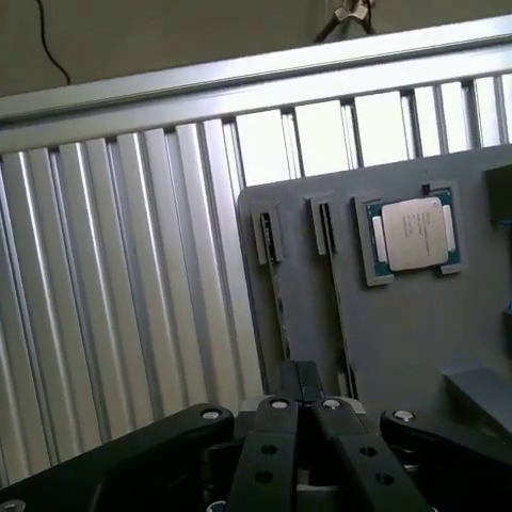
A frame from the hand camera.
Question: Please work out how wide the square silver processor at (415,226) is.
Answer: My estimate is 3.9 cm.

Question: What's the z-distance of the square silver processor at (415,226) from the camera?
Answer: Estimated at 26.0 cm.

